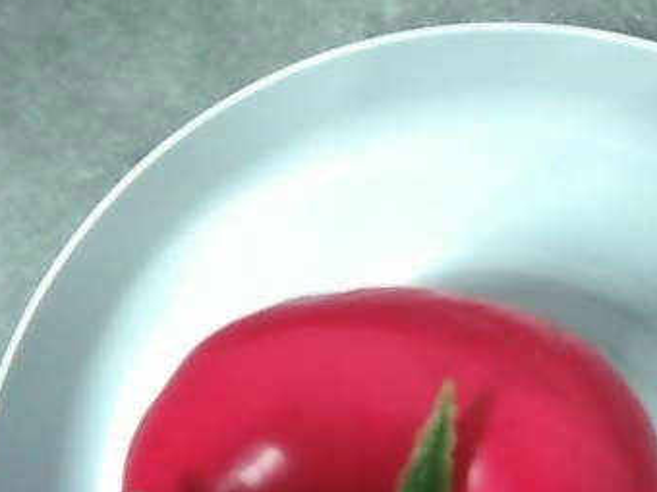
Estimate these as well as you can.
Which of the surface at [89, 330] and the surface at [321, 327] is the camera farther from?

The surface at [89, 330].

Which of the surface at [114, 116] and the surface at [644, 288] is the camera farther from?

The surface at [114, 116].

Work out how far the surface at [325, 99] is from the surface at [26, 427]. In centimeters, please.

8.5 cm.

